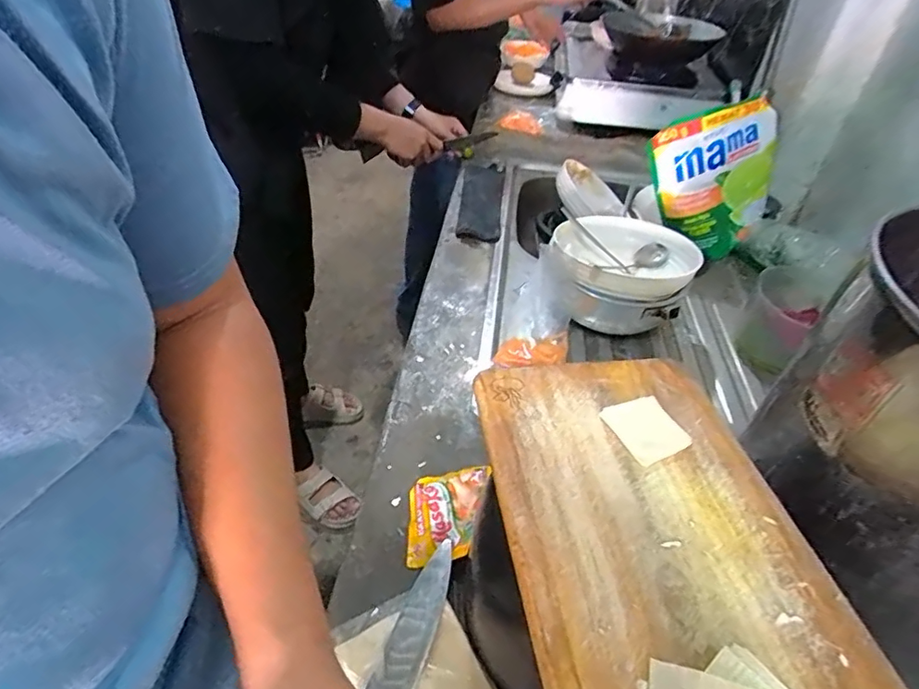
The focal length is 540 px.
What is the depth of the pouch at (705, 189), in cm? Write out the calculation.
Edge pixels: (712, 108), (712, 261)
Real span ≈ 24.7 cm
Span in the image = 261 - 108 = 153 px
Distance from the camera = focal length * real span / span in the image = 540 * 24.7 / 153 = 87.2 cm
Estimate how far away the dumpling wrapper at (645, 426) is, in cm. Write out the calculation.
Edge pixels: (599, 413), (691, 443)
Real span ≈ 7.0 cm
Span in the image = sqrt((691 - 599)^2 + (443 - 413)^2) = 97 px
Distance from the camera = focal length * real span / span in the image = 540 * 7.0 / 97 = 39.0 cm
